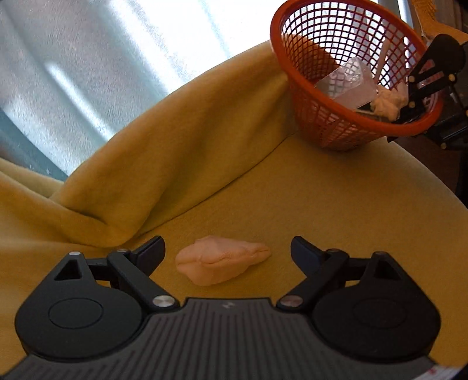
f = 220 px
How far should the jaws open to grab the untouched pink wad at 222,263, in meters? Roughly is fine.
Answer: That'd be about 0.05 m.
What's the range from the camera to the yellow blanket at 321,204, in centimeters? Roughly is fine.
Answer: Depth: 27 cm.
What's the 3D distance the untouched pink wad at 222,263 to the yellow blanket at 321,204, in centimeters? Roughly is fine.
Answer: Just about 15 cm.
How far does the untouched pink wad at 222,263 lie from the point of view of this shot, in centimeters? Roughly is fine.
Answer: Somewhere near 21 cm.
